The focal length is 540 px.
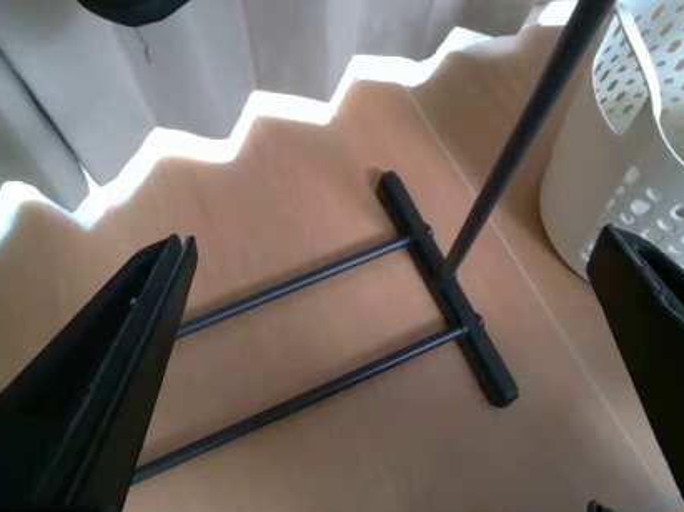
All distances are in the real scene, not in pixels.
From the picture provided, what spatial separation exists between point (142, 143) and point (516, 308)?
64.7 cm

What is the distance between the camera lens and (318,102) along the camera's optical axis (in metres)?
0.988

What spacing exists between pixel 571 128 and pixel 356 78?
1.467 ft

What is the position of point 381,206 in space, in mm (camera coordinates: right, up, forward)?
(65, 81, 913)

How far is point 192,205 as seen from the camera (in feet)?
2.963

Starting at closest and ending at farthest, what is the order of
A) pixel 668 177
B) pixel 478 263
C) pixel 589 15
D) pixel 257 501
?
pixel 589 15, pixel 668 177, pixel 257 501, pixel 478 263

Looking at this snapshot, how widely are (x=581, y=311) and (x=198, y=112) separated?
67.1 centimetres

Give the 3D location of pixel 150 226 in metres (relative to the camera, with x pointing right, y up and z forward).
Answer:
(-0.309, 0.046, 0.883)

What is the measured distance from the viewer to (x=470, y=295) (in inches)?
33.34

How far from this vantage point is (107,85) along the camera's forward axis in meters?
0.752

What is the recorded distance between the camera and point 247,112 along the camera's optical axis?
977mm

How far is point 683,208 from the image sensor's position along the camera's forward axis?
612 mm

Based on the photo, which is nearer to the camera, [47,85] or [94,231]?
[47,85]

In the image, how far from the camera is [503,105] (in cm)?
102.0

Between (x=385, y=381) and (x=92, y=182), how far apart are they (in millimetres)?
576

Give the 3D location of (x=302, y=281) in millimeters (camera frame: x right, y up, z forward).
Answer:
(-62, -40, 832)

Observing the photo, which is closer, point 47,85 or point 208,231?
point 47,85

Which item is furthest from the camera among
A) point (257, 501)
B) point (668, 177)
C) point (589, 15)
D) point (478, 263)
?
point (478, 263)

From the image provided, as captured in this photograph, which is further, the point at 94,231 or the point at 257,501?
the point at 94,231

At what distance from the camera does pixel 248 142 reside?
96.1 cm

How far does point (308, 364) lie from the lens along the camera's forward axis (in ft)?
2.601

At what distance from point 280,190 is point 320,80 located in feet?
0.647

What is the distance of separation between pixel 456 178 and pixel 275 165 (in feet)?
1.024
